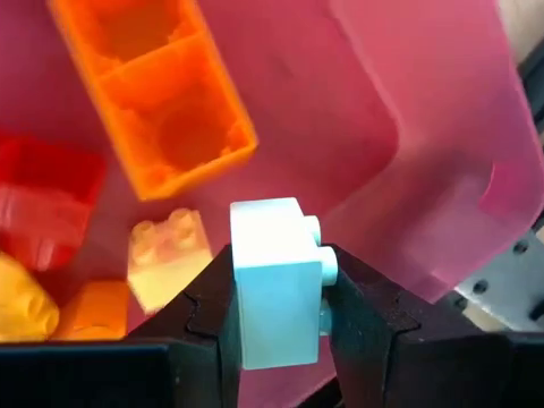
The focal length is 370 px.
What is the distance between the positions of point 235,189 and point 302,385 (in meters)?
0.085

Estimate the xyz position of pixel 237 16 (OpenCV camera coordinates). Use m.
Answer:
(-0.013, -0.070, 0.136)

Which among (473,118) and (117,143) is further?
(473,118)

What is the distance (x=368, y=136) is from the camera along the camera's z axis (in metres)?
0.175

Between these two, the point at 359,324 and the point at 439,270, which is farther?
the point at 439,270

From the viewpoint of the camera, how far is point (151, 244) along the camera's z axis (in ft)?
0.468

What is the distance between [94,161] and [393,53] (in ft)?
0.424

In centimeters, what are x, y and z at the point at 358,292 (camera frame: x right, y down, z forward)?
(1.7, 1.8, 7.5)

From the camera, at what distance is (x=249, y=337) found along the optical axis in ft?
0.292

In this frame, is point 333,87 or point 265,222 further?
point 333,87

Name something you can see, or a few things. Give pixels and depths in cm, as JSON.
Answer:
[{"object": "pale brick", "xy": [275, 282], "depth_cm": 8.4}, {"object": "pink tray", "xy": [425, 147], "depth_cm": 18.1}]

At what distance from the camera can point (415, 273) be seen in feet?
0.539

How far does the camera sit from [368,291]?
0.247 feet

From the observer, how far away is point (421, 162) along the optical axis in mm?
185

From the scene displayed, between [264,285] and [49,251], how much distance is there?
0.086 m

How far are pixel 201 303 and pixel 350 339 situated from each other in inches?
1.34

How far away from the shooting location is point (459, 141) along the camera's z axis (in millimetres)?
165

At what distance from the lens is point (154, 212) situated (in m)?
0.159
